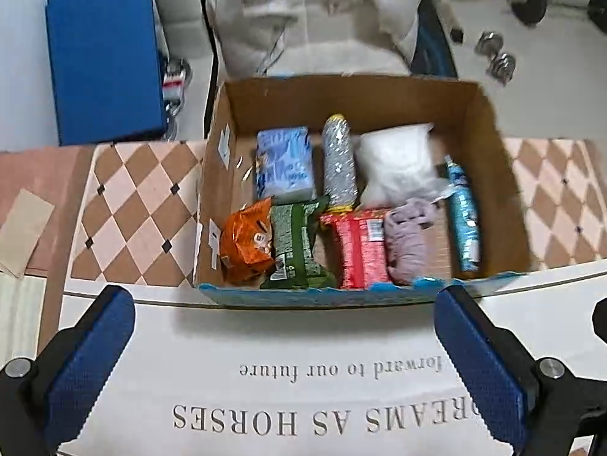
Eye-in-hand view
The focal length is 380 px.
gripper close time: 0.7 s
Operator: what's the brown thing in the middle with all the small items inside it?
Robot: It's a cardboard box.
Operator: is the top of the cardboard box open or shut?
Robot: The top of the box is open.
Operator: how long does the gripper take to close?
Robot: 0.7 s
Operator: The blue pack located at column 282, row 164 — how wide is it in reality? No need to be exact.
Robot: 7 centimetres
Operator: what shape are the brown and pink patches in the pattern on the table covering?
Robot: They're diamond shaped.
